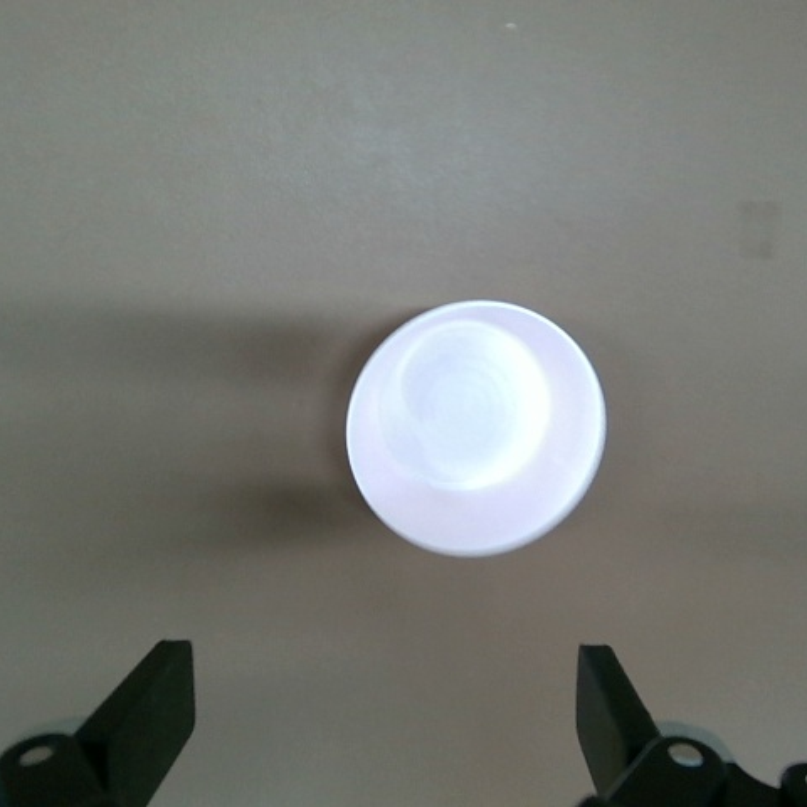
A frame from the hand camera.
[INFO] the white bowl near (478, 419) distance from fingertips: 18 cm.
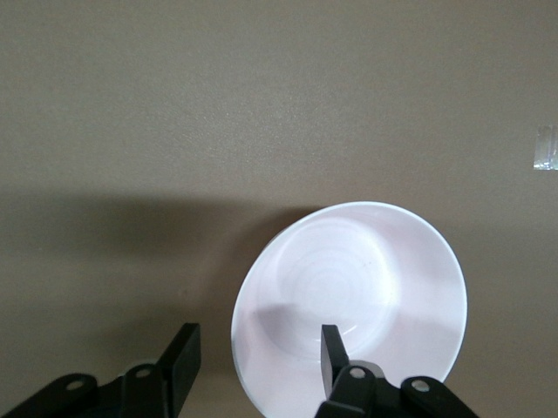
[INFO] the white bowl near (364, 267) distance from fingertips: 8 cm.
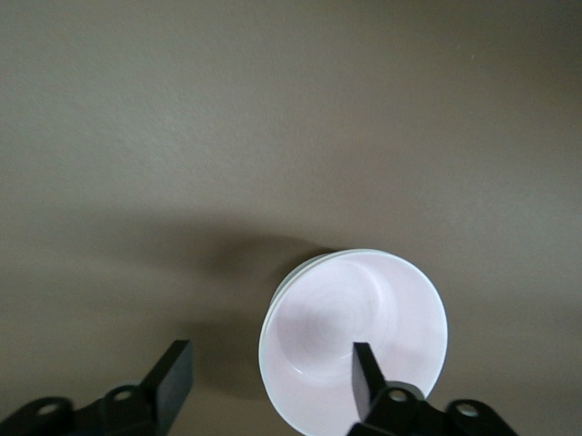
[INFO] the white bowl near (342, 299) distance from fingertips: 10 cm.
